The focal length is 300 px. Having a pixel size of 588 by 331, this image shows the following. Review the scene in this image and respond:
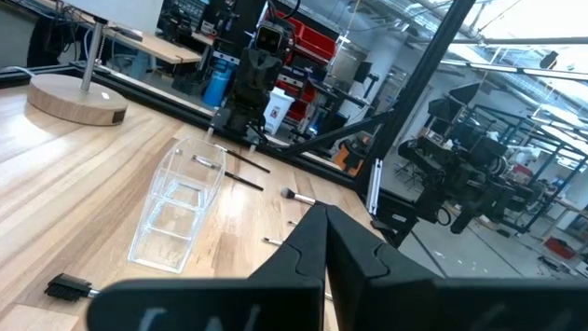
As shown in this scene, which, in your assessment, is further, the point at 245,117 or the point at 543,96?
the point at 543,96

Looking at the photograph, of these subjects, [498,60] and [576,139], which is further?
[498,60]

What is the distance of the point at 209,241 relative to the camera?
1.226ft

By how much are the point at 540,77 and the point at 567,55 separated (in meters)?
0.37

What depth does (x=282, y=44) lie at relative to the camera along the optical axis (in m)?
0.59

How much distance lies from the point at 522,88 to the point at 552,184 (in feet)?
4.67

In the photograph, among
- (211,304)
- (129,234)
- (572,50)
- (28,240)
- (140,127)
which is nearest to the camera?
(211,304)

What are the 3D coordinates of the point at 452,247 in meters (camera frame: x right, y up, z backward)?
(1.739, -0.901, -3.263)

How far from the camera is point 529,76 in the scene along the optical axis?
422.8cm

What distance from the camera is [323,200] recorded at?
66.0 centimetres

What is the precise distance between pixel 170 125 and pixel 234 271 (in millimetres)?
412

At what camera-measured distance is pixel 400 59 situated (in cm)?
434.4

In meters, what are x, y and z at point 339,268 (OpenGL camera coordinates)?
(0.012, -0.028, -0.081)

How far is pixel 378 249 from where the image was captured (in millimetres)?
72

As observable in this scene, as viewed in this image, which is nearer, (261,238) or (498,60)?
(261,238)

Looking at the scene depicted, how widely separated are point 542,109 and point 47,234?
5.53m

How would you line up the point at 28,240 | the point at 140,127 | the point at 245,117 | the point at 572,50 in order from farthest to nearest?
the point at 572,50 → the point at 245,117 → the point at 140,127 → the point at 28,240

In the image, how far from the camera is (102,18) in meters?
0.44

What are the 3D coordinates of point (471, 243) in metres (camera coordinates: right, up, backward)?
(2.190, -0.969, -3.670)

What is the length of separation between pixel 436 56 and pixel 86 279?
2.510 feet

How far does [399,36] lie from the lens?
4300 mm

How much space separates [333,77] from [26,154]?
3869 mm

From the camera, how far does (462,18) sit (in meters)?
0.68
